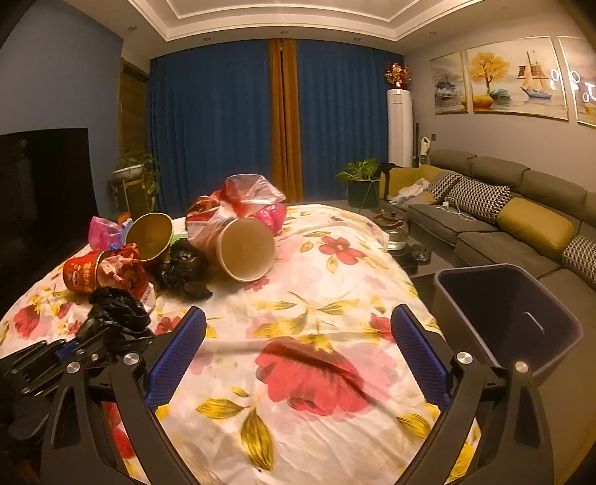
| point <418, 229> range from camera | 1.751m. |
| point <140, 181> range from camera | 1.705m. |
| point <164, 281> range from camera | 0.258m. |
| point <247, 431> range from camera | 0.117m. |
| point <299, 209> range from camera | 0.515m. |
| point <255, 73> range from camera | 2.477m. |
